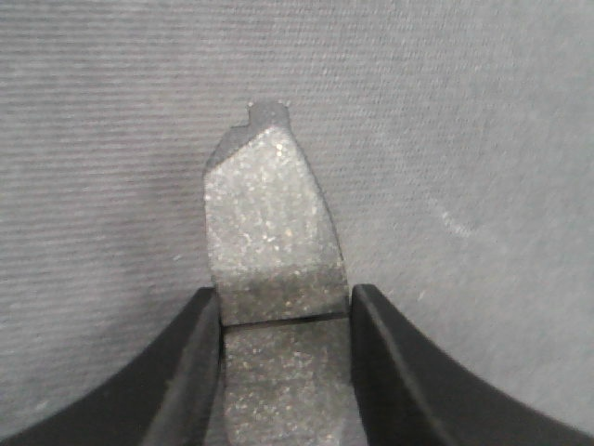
Tell me the distance from the viewpoint to point (66, 72). Use inches. Number only.
5.9
Tell me the distance from the viewpoint to point (447, 204). Use inches. Number only.
7.0
Tell me the distance from the viewpoint to point (205, 415). Use inches. Number only.
3.6
Tell me the distance from the viewpoint to point (28, 201). Use inches. Number only.
5.7
Tell me the distance from the viewpoint to point (225, 85). Use inches. Number only.
6.3
